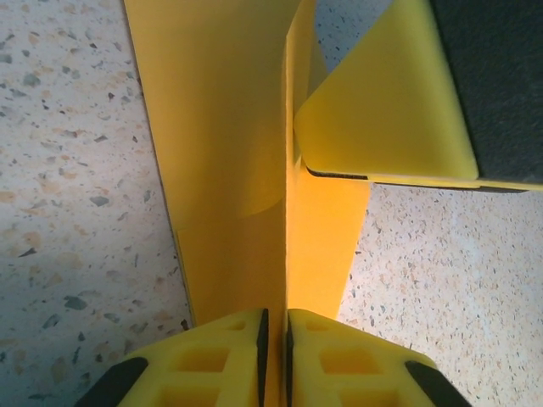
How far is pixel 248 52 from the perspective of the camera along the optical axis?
0.420ft

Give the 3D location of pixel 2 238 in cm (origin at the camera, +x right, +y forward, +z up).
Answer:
(-6.1, 7.4, -0.8)

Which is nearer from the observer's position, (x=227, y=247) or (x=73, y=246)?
(x=73, y=246)

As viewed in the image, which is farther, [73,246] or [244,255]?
[244,255]

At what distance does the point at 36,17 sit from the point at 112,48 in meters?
0.02

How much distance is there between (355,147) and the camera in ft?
0.23

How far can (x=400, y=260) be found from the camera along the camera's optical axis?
0.544 feet

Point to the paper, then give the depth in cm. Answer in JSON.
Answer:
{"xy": [221, 127], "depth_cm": 11.4}

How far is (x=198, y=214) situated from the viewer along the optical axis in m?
0.10

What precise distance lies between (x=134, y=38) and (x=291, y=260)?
91 mm

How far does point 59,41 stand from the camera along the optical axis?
91 mm

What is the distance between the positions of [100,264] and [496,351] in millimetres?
238

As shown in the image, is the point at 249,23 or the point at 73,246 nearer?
the point at 73,246

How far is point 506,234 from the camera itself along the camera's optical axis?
0.860ft

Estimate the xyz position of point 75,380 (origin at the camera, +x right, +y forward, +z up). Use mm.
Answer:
(-46, 77, -42)

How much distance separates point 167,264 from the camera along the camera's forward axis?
0.314ft

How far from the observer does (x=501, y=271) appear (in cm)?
23.9

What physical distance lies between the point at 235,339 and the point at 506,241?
270 millimetres
